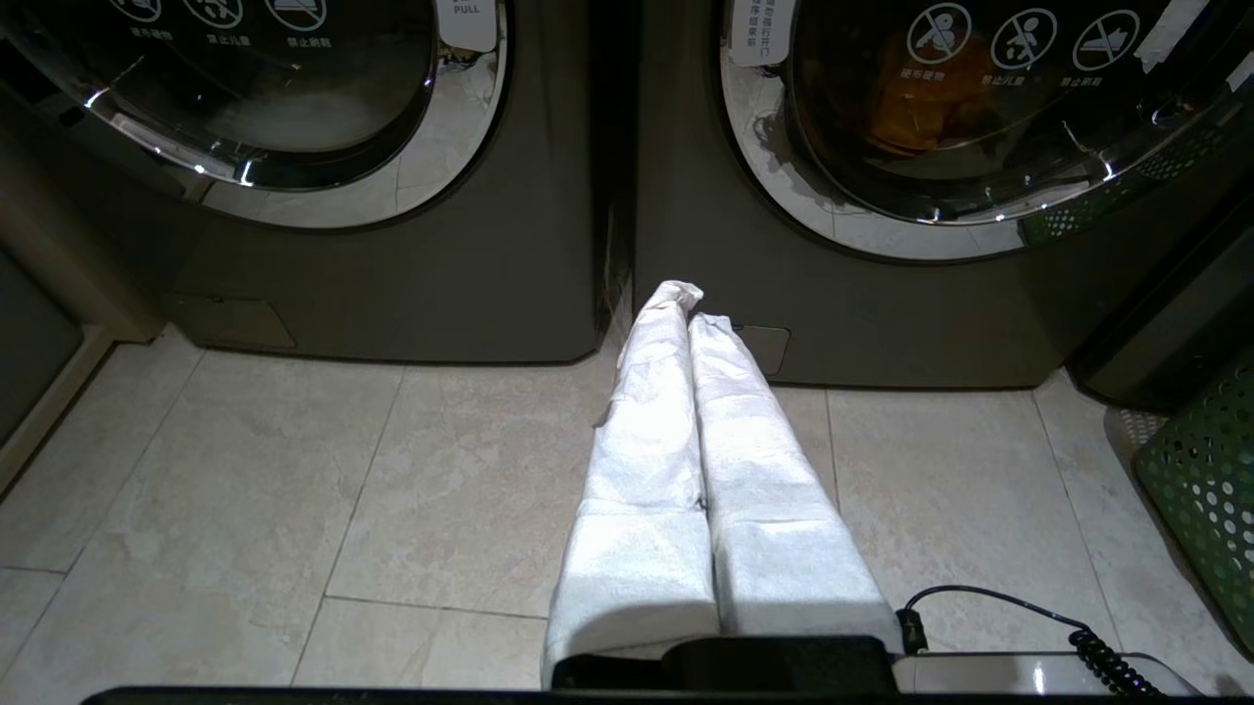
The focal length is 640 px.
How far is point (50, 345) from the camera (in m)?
1.022
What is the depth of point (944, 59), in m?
0.612
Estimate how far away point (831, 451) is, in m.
1.004
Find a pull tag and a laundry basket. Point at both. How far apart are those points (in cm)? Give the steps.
Pull tag: at (755, 45), depth ≈ 59.8 cm
Laundry basket: at (1195, 463), depth ≈ 85.9 cm
Gap in the image plane ≈ 77.7 cm
Depth gap = 85.9 − 59.8 = 26.1 cm
Straight-line distance = √(gap in the image plane² + depth gap²) = √(77.7² + 26.1²) = 82.0 cm
